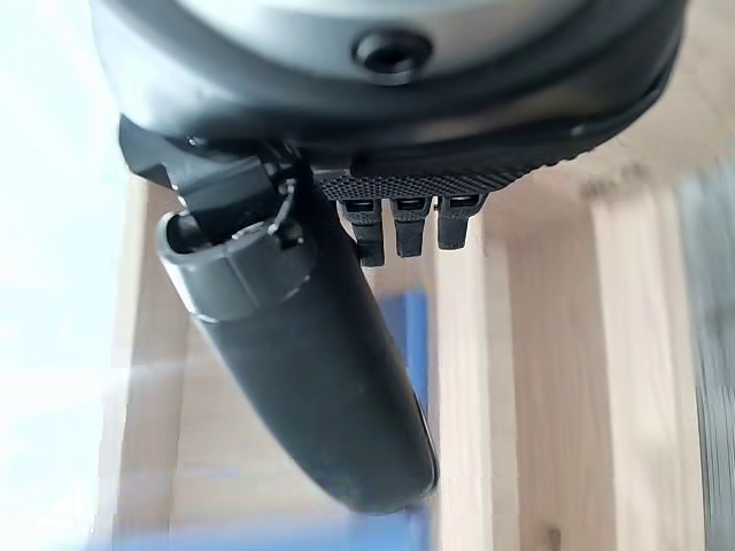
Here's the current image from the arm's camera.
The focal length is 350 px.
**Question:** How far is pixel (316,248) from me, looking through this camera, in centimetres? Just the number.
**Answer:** 6.5

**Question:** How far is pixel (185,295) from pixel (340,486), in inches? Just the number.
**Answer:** 2.4

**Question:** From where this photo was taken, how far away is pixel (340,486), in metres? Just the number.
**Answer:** 0.086

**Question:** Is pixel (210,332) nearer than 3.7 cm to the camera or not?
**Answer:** No

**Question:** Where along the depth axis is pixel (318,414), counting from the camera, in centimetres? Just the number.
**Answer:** 7.4

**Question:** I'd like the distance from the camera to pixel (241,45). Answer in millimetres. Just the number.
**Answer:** 43

